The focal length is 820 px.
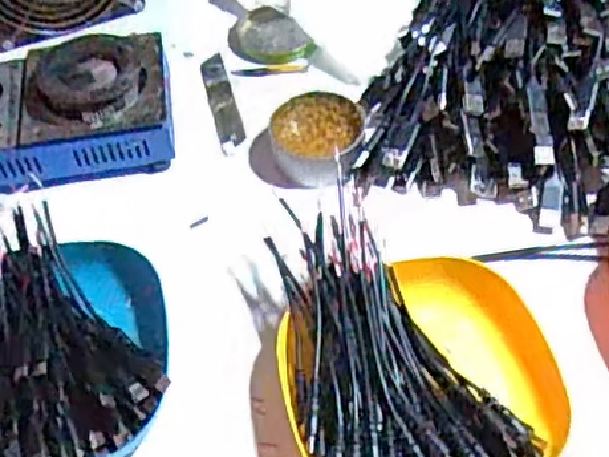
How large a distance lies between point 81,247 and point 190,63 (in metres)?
0.195

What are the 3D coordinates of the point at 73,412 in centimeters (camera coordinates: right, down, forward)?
(-11.9, 9.5, 42.7)

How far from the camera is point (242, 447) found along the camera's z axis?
43.6 centimetres

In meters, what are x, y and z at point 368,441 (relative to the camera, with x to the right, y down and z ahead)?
(0.030, 0.101, 0.389)

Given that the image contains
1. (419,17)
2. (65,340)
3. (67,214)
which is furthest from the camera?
(419,17)

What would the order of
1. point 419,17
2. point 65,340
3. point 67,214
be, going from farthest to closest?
point 419,17
point 67,214
point 65,340

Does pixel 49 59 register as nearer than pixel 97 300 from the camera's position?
No

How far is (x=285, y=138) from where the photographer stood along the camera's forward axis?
545 mm

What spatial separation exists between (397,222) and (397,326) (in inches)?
4.10

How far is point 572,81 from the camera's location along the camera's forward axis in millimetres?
500

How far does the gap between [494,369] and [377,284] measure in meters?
0.079

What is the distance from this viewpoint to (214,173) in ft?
1.818

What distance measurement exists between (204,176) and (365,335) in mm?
188

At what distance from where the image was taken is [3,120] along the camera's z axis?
0.541 m

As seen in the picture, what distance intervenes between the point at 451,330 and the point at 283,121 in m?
0.186

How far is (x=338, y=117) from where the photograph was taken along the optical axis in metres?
0.552

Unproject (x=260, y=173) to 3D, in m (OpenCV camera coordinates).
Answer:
(-0.030, -0.037, 0.554)

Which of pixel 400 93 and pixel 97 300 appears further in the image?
pixel 400 93

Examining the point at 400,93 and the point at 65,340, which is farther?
the point at 400,93

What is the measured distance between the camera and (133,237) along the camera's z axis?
1.681ft

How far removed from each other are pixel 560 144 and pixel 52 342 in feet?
1.047

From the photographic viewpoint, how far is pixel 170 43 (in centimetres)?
63.9

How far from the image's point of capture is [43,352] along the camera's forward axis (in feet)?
1.447
